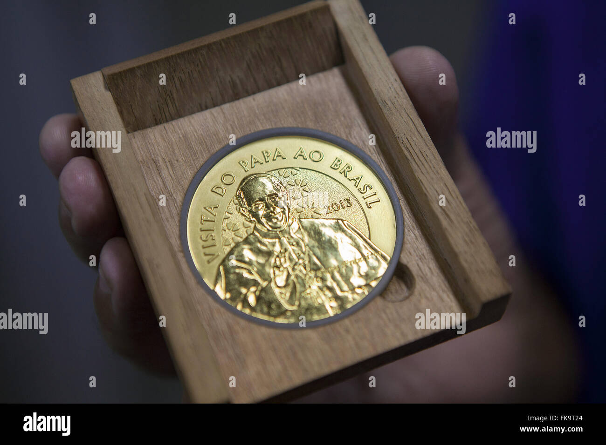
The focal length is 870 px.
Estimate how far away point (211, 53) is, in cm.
25.3
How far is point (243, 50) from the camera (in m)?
0.255
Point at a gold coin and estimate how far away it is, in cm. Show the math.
Location: (292, 226)
Opposite edges: (183, 217), (401, 235)
Apparent span = √((401 - 183)² + (235 - 217)²) = 219 px
Actual span ≈ 6.1 cm
Depth = focal length · actual span / apparent span = 870 · 6.1 / 219 = 24.2 cm
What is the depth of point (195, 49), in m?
0.250
